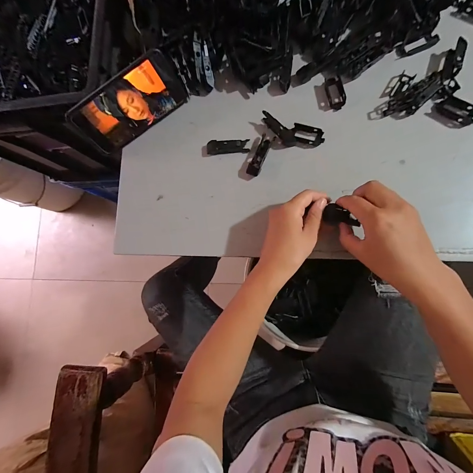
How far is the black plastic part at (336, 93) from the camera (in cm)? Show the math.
Edge pixels: (330, 77), (340, 109)
Real span across the line of sight ≈ 5.0 cm
Span in pixels = √((340 - 330)² + (109 - 77)²) = 34 px
Focal length ≈ 240 px
Distance from the camera = focal length × real span / span in pixels = 240 × 5.0 / 34 = 35.3 cm
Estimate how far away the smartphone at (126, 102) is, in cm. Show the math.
Edge pixels: (77, 133), (171, 64)
Real span across the line of sight ≈ 18.0 cm
Span in pixels = √((171 - 77)² + (133 - 64)²) = 117 px
Distance from the camera = focal length × real span / span in pixels = 240 × 18.0 / 117 = 36.9 cm
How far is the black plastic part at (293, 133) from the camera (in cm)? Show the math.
Edge pixels: (262, 120), (324, 140)
Real span across the line of sight ≈ 9.7 cm
Span in pixels = √((324 - 262)² + (140 - 120)²) = 65 px
Distance from the camera = focal length × real span / span in pixels = 240 × 9.7 / 65 = 35.8 cm
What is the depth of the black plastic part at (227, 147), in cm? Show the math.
Edge pixels: (206, 151), (249, 148)
Real span across the line of sight ≈ 6.7 cm
Span in pixels = √((249 - 206)² + (151 - 148)²) = 43 px
Distance from the camera = focal length × real span / span in pixels = 240 × 6.7 / 43 = 37.4 cm
